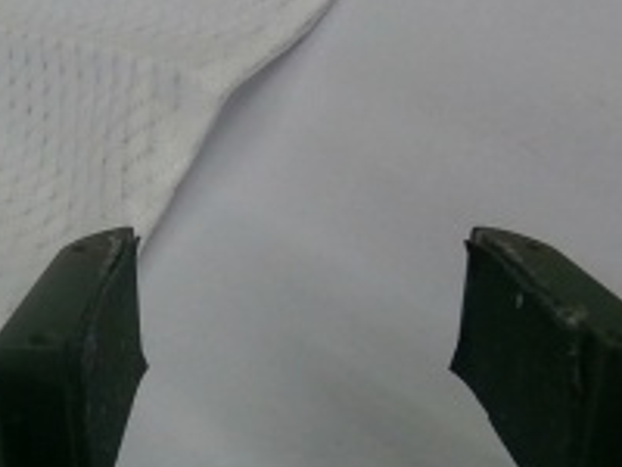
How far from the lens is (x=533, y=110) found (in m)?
0.174

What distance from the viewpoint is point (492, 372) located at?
9.4cm

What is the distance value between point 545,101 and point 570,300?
0.351 feet

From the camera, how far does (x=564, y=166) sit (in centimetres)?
16.4

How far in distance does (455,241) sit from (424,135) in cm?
3.1

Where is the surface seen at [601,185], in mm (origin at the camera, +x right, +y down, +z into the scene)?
(67, -11, 161)

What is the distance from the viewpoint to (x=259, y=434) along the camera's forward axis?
0.137 meters

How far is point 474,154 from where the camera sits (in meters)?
0.168

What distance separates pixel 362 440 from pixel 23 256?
3.60 inches

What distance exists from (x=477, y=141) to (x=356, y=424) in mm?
77

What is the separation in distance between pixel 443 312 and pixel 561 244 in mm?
31

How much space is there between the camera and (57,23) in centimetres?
20.2

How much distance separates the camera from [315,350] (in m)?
0.145

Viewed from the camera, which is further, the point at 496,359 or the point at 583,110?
the point at 583,110

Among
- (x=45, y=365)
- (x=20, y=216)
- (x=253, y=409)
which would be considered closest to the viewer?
(x=45, y=365)

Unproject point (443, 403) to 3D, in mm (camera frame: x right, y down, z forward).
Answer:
(26, 34, 137)

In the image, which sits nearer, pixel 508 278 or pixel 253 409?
pixel 508 278

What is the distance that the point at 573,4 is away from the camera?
7.51 inches

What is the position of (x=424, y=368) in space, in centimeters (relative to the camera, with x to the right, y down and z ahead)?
(2.3, 2.8, 14.1)

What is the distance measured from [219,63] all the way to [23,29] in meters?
0.067

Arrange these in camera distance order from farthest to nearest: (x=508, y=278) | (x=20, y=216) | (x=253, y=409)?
(x=20, y=216) > (x=253, y=409) > (x=508, y=278)

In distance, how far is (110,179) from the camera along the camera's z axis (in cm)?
16.8

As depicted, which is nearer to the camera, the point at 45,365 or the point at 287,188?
the point at 45,365
